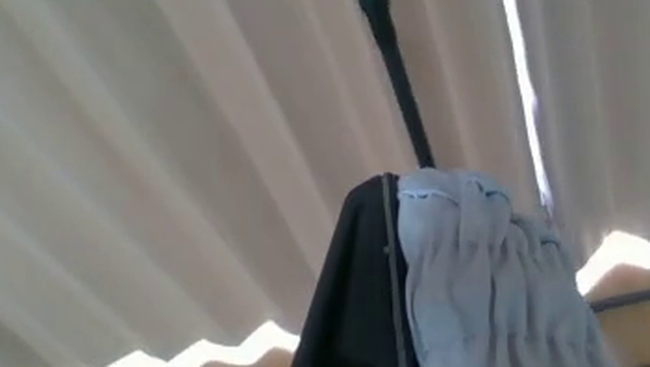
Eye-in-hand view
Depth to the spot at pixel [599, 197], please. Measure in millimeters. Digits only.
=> 1151
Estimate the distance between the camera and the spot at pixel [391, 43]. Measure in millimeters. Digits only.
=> 721
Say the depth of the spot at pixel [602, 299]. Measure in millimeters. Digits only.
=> 1198
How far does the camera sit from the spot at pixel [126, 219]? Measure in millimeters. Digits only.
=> 1232
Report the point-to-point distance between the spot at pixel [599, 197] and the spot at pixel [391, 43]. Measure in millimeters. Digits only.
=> 654
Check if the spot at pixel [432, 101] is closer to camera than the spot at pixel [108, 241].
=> yes
